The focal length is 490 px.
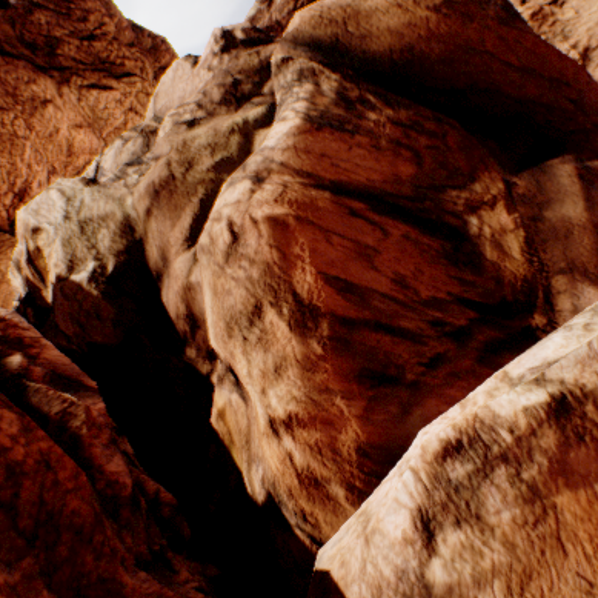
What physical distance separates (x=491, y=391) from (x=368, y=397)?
2.16m

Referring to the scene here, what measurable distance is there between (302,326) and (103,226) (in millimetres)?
6671

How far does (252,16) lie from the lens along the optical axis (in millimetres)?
56695

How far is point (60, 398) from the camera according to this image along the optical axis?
5.71 meters

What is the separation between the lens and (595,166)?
305 inches

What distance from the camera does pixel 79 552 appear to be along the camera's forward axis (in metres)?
4.04

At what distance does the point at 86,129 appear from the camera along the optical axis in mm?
30291

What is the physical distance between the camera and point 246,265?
631 centimetres

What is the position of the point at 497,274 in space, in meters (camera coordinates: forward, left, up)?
(7.02, -2.95, 0.35)

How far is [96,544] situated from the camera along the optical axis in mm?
4252

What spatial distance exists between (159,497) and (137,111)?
29499mm

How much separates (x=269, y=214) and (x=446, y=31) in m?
5.24

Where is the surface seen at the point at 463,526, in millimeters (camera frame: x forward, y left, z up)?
(3213, -1163, -1605)

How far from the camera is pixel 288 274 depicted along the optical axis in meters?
6.07

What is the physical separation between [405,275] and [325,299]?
1407 mm

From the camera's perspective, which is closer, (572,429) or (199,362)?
(572,429)

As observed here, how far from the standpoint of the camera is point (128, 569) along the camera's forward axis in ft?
15.3

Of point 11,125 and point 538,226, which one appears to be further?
point 11,125

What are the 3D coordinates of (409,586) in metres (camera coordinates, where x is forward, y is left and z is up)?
(3.18, -0.78, -2.01)

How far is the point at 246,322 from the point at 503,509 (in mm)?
3955

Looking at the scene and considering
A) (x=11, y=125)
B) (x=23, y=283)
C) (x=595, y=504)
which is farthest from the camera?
(x=11, y=125)

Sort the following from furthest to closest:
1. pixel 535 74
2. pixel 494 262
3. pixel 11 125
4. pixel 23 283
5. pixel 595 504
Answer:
pixel 11 125 → pixel 23 283 → pixel 535 74 → pixel 494 262 → pixel 595 504

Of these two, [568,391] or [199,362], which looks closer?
[568,391]
